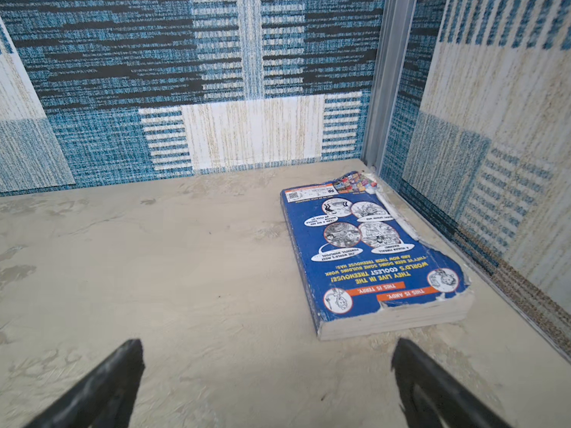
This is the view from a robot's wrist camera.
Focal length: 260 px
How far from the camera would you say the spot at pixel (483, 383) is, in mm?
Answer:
Around 196 mm.
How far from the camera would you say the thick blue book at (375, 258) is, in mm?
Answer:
Around 251 mm.
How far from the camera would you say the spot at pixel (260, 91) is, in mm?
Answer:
Around 441 mm.
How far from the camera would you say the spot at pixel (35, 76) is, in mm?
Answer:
Around 360 mm.
